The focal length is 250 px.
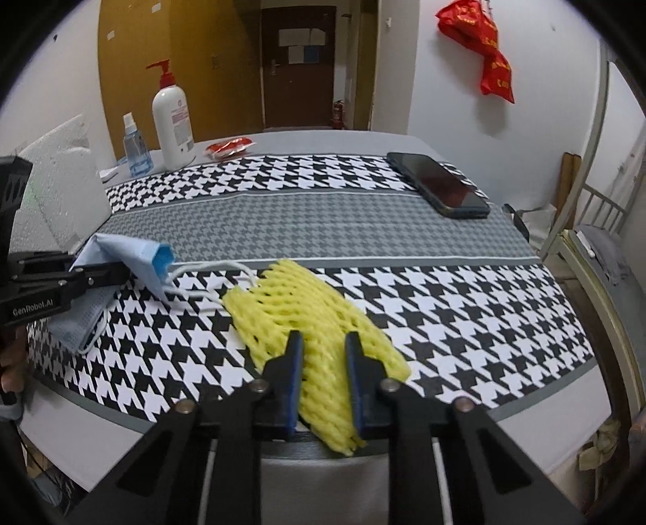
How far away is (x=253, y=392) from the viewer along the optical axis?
0.242 ft

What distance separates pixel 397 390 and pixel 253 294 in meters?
0.105

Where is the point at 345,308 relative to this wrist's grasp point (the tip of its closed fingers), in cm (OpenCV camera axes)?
(1.2, -1.7, 1.2)

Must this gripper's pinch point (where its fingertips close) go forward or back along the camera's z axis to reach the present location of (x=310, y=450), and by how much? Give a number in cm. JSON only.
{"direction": "back", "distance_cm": 3.2}

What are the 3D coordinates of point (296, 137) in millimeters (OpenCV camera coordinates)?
(-51, -263, 419)

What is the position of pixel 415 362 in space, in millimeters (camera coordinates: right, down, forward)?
(53, 50, 130)

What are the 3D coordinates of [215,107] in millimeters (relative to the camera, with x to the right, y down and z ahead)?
(-857, -1332, 1501)

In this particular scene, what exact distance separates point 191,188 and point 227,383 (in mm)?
265

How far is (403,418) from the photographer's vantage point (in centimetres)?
6.1

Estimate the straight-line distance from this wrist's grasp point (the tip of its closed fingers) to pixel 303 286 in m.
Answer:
0.038

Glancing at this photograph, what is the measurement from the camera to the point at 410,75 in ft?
2.960

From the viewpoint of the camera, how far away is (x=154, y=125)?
40.34 inches

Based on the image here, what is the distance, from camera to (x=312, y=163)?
319 millimetres

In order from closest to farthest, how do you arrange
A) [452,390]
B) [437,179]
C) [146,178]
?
[452,390]
[437,179]
[146,178]

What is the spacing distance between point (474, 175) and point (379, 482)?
5.365 feet

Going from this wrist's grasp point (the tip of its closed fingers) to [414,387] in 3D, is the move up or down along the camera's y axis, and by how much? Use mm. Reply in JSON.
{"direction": "down", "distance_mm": 25}

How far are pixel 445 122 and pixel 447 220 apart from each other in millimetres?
1219

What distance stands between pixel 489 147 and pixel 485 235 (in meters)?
1.400

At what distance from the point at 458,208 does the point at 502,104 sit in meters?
1.417

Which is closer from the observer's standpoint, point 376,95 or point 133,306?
point 133,306

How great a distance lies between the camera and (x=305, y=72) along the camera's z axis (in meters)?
2.660

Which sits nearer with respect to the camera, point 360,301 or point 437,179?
point 360,301

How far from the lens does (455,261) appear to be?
7.42 inches

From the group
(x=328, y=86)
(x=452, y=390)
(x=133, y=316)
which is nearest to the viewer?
(x=452, y=390)

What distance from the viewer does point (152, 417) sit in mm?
98

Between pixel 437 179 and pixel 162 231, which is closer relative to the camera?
pixel 162 231

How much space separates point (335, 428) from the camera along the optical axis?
9.3 cm
